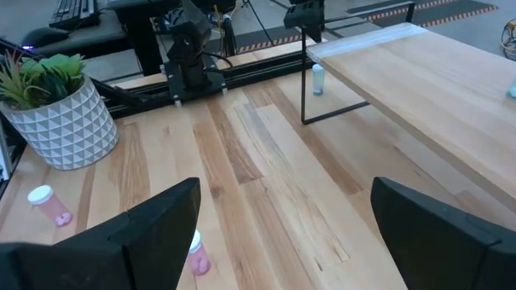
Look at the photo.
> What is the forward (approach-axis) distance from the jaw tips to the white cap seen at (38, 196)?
About 8.2 inches, forward only.
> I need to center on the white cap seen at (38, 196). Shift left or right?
left
